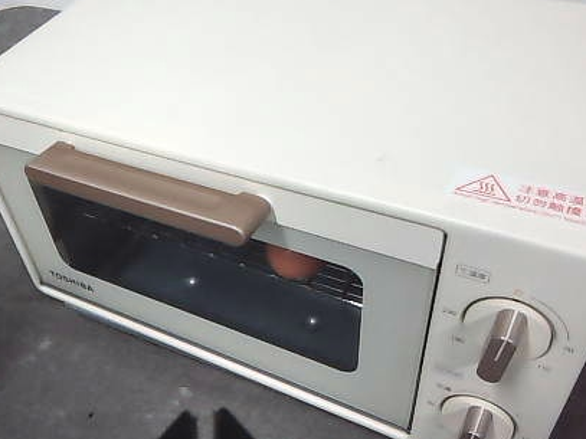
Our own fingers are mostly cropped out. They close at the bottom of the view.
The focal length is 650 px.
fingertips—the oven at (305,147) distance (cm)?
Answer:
about 21.2 cm
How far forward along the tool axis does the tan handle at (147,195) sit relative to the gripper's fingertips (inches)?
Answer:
about 8.4 in
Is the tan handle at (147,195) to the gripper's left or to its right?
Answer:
left
